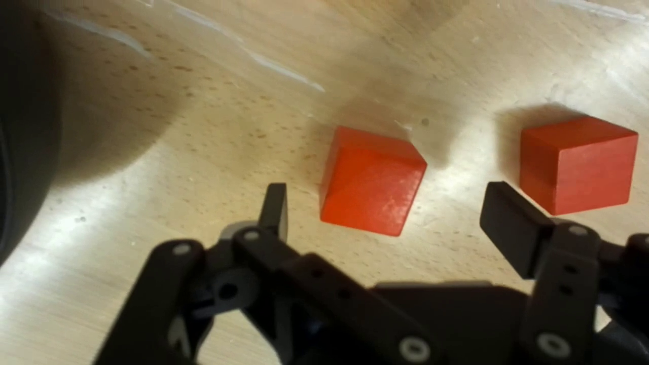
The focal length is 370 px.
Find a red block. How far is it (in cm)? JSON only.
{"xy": [372, 188], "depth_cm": 15.2}
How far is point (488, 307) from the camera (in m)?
0.087
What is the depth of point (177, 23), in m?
0.151
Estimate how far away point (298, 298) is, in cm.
8.7
